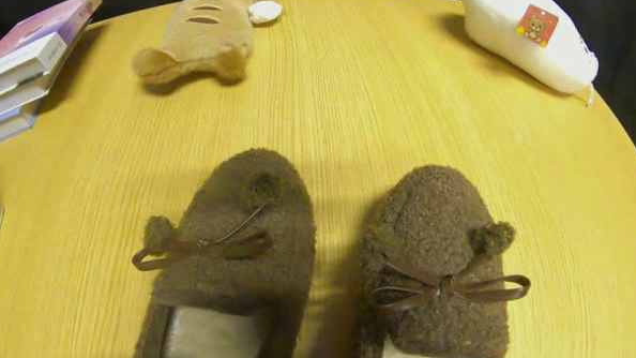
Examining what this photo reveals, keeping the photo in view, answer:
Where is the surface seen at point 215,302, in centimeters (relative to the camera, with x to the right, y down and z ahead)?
(-4.5, 6.3, 14.3)

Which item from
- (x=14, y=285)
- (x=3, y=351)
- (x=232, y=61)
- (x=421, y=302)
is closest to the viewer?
(x=421, y=302)

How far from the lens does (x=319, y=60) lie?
372mm

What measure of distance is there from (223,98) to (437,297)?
0.29 meters

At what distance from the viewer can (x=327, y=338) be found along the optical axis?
197 mm

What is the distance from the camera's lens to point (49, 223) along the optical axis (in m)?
0.25

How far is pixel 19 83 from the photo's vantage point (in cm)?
28.3

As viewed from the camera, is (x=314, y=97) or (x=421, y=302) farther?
(x=314, y=97)

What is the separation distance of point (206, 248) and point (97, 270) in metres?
0.14

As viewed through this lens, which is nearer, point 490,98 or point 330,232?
point 330,232

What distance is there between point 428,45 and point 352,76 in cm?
13.8

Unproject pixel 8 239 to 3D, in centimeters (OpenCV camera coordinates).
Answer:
(-29.7, 5.4, 23.8)

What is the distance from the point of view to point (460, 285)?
146 mm

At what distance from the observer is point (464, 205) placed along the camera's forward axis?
18.7cm

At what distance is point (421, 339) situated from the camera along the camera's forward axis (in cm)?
12.7

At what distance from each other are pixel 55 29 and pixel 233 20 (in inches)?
9.04

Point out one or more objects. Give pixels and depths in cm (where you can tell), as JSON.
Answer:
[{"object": "round wooden worktop", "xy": [368, 103], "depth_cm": 32.6}, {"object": "tan plush toy", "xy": [208, 33], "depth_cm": 32.2}, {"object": "white soft pack", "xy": [530, 38]}]

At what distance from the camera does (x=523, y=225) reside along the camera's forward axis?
0.809 ft
